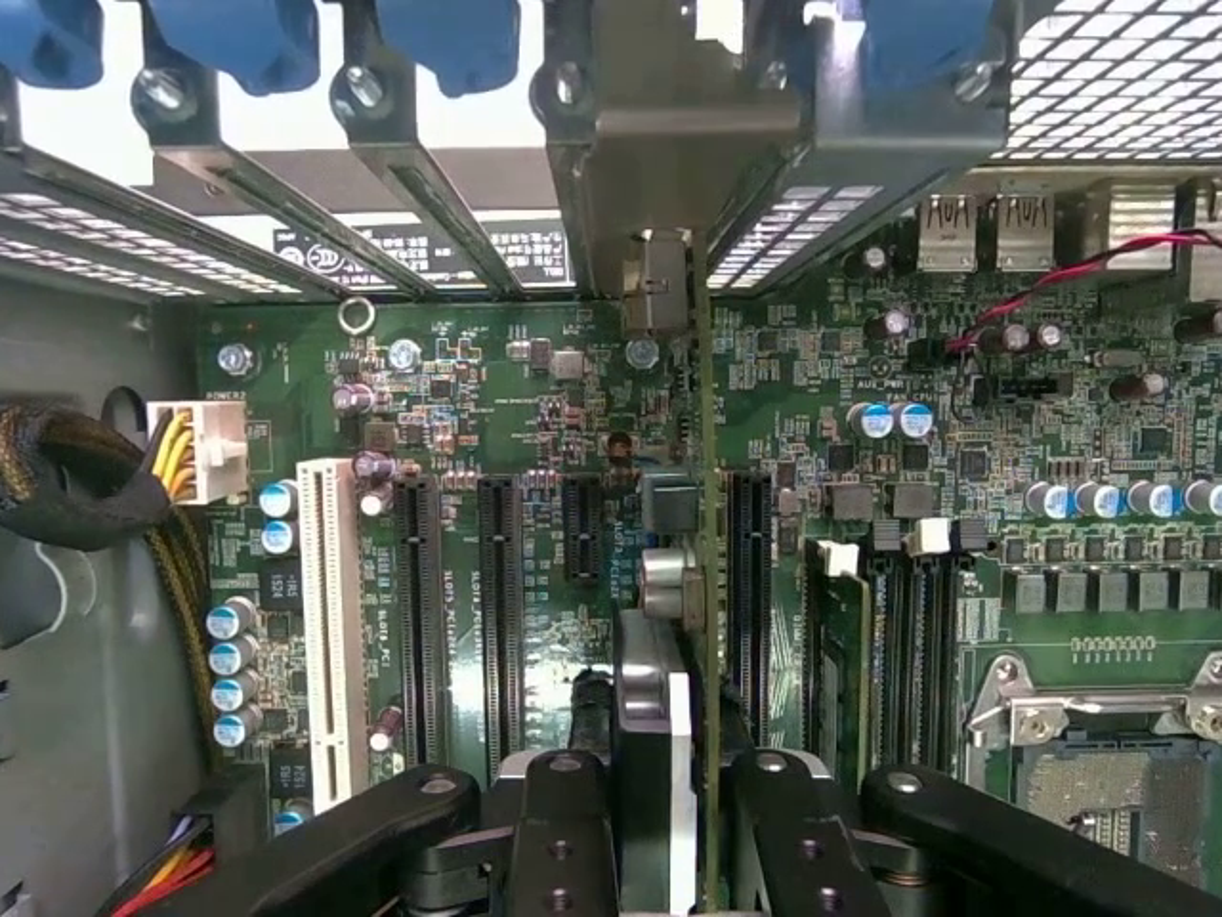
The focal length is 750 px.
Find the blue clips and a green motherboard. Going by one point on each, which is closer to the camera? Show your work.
Blue clips: pixel (449, 39), depth ≈ 6.6 cm
Green motherboard: pixel (499, 383), depth ≈ 18.5 cm
Comparison: 6.6 < 18.5
Answer: blue clips
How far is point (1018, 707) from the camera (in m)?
0.188
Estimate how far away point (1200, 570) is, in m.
0.183
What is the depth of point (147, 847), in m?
0.171
